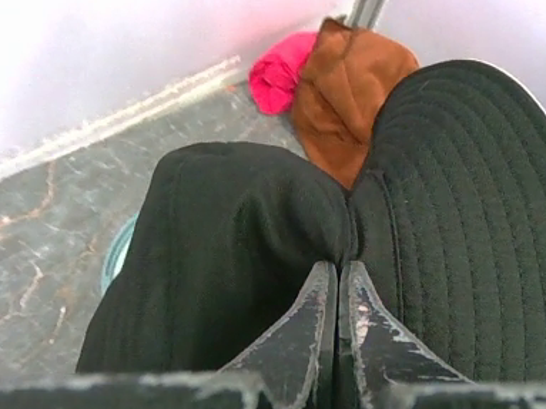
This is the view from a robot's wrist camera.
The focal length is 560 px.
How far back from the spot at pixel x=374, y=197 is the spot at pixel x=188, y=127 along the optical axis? Close to 47.9 cm.
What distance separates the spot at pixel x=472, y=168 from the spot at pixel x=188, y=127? My estimate is 50.9 cm.
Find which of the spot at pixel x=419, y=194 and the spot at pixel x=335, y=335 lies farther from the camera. The spot at pixel x=419, y=194, I'd say.
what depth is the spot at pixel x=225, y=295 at Around 15.4 cm.
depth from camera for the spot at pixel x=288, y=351 8.8 cm or so.
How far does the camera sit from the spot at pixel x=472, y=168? Approximately 15.7 cm.
